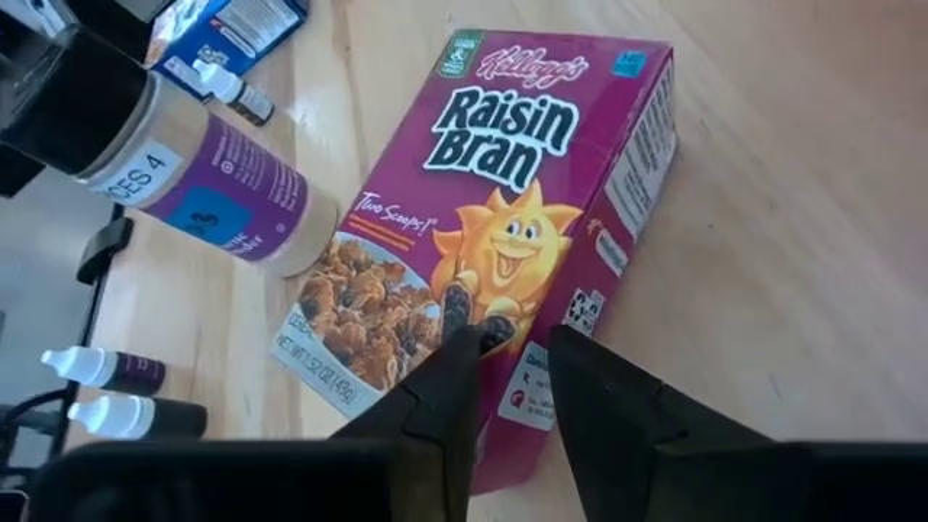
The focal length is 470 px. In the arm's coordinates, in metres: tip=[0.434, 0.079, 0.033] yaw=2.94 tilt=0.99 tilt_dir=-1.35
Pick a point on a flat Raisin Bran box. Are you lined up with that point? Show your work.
Flat Raisin Bran box: at (486, 234)
Going straight down, the gripper lands at: (510, 342)
Offset right in the picture ≈ -0.001 m
Offset up in the picture ≈ 0.026 m
Picture right, in the arm's axes = (cos(yaw), sin(yaw)) = (cos(2.94), sin(2.94)) = (-0.980, 0.200)
Picture up, in the arm's axes = (-sin(yaw), cos(yaw)) = (-0.200, -0.980)
Move = offset right * picture right + offset up * picture up = -0.001 * (-0.980, 0.200) + 0.026 * (-0.200, -0.980) = (-0.004, -0.026) m
Goal = tip + move = (0.434, 0.079) + (-0.004, -0.026) = (0.430, 0.053) m
Length of the move = sqrt((-0.004)^2 + (-0.026)^2) = 0.026 m
Lined up (within 0.02 m)? 0.026 >= 0.02, so no
